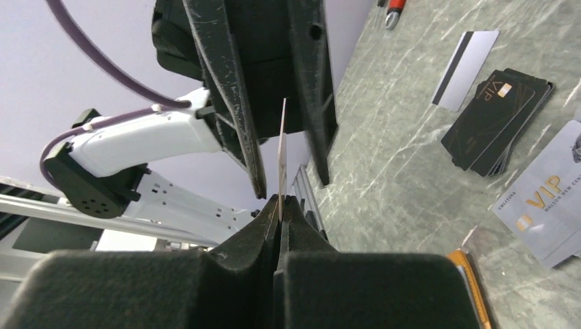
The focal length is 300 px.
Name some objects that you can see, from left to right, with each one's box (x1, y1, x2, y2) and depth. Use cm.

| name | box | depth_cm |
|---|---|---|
| black VIP card | [441, 70, 535, 170] | 26.2 |
| black VIP card | [471, 69, 552, 177] | 25.6 |
| silver VIP card | [493, 121, 581, 267] | 20.9 |

